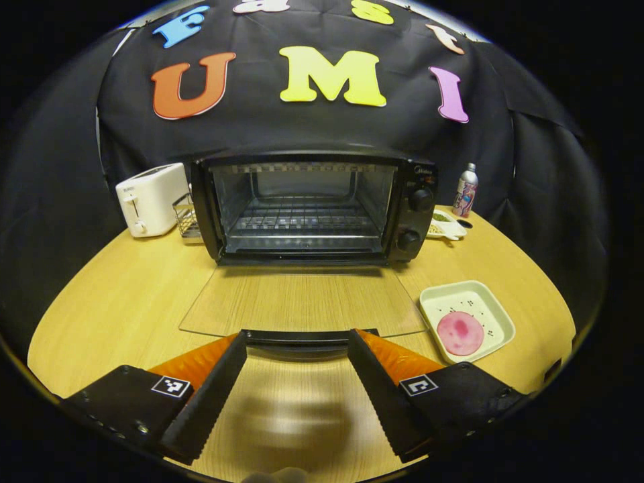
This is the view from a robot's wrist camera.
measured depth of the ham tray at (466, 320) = 223 mm
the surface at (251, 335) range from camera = 183 mm
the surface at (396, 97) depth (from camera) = 498 mm
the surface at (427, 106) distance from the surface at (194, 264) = 823 mm
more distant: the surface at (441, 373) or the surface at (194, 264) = The surface at (194, 264)
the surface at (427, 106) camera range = 510 mm
